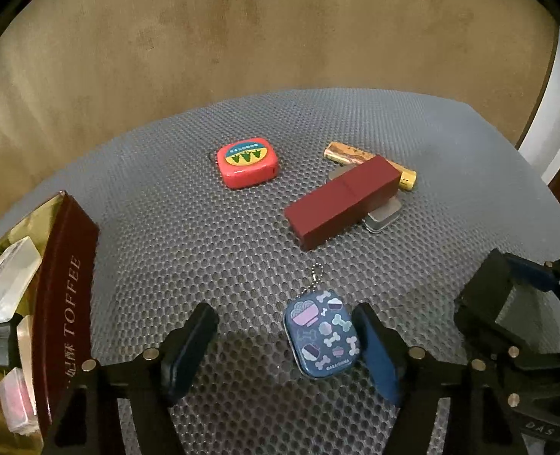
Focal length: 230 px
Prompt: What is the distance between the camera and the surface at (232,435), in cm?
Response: 7.5 centimetres

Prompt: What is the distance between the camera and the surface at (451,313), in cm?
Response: 10.3 centimetres

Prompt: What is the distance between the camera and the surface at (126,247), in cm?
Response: 13.9 centimetres

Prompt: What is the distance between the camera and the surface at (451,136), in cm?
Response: 21.7 centimetres

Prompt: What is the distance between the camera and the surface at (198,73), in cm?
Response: 22.2 centimetres

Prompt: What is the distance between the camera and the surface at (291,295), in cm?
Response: 11.8 centimetres

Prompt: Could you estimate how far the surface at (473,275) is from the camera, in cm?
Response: 11.5 centimetres

